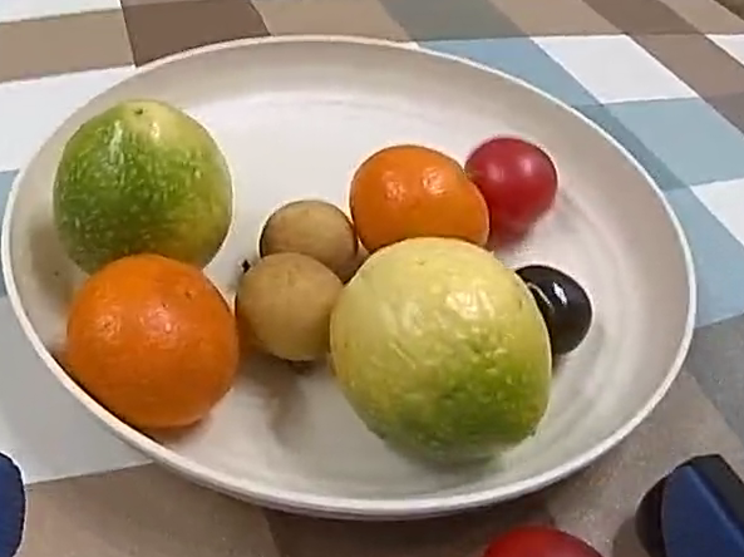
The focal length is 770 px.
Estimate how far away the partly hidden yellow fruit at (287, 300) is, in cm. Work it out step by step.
Physical size ≈ 2.8 cm
Endpoints: (274, 355), (298, 255)
Apparent size = √((298 - 274)² + (355 - 255)²) = 103 px
Depth = focal length · physical size / apparent size = 770 · 2.8 / 103 = 20.9 cm
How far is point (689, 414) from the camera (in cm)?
22.5
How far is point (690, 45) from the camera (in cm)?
45.6
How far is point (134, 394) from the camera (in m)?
0.18
